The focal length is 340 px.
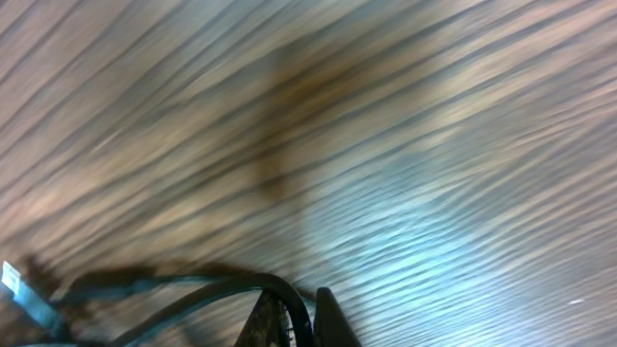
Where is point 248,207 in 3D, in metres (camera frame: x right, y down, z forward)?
(-0.021, 0.012, 0.121)

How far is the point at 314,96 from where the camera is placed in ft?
0.35

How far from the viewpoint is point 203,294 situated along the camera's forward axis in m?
0.14

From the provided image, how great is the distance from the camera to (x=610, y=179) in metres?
0.11

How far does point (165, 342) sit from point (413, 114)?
0.14 metres

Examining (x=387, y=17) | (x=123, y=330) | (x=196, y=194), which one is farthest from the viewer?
(x=123, y=330)

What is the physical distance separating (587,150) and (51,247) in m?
0.19

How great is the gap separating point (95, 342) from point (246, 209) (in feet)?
0.31

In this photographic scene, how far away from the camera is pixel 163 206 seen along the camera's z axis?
0.399 ft

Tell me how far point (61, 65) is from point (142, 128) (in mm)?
29

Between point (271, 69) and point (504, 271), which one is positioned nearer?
point (271, 69)

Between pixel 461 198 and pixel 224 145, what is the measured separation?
0.08 meters

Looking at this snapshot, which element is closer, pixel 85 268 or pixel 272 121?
pixel 272 121

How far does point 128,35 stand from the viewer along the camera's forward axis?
0.334 feet

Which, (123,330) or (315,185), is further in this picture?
(123,330)

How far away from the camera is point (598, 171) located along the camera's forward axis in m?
0.11

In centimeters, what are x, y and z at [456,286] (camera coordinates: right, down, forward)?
(5.7, 4.4, 13.1)

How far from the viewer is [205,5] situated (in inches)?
3.88

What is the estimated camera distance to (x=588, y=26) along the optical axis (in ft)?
0.32

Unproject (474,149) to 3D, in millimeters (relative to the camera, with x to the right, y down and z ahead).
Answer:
(54, -8, 112)

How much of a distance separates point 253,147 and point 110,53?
0.167ft

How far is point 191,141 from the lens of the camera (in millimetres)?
113

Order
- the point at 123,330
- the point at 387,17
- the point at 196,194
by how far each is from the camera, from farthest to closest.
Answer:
the point at 123,330 → the point at 196,194 → the point at 387,17
